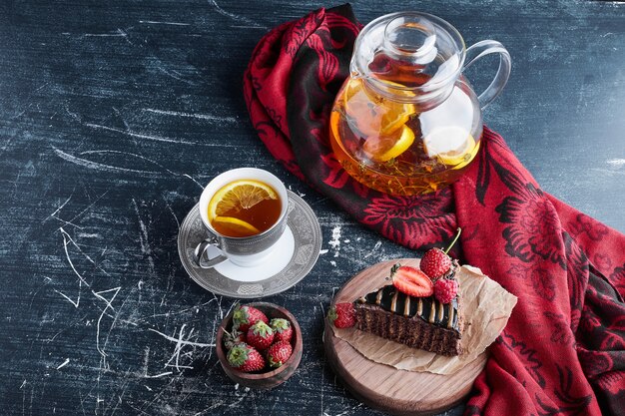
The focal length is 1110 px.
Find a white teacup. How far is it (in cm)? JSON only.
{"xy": [246, 243], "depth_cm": 103.8}
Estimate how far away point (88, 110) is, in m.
1.215
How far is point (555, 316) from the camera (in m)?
1.051
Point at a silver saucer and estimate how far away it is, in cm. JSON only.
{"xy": [267, 285], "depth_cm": 107.0}
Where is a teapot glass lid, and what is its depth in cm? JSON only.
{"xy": [409, 51], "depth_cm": 109.5}
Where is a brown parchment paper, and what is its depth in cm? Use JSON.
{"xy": [473, 339], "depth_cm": 104.1}
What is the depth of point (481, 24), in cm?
130.4
